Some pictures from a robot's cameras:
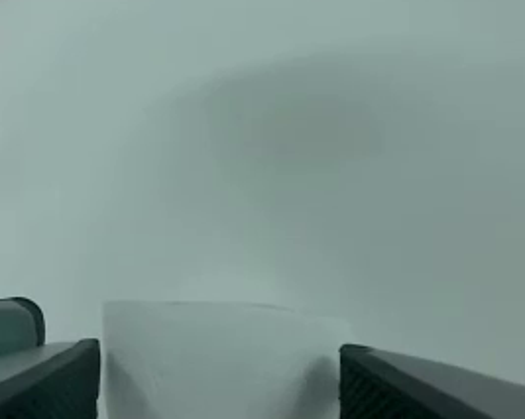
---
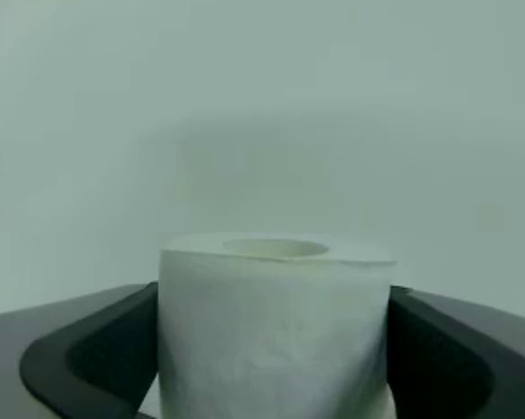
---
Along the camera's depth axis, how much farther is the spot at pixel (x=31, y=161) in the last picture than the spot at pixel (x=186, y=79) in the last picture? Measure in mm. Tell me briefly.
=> That's about 47 mm.
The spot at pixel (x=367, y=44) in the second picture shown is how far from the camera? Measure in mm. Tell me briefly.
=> Its depth is about 202 mm.
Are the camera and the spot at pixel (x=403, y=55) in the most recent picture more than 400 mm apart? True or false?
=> false
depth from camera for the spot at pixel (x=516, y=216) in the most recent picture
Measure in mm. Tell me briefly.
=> Around 165 mm.
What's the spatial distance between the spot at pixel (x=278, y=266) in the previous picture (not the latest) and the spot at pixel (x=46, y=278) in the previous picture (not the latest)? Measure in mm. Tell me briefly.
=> I'd say 234 mm.
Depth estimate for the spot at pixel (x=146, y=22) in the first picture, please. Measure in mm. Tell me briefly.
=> Somewhere near 290 mm.
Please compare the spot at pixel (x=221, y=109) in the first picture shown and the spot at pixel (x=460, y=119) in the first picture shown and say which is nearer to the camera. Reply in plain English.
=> Should be the spot at pixel (x=460, y=119) in the first picture shown.
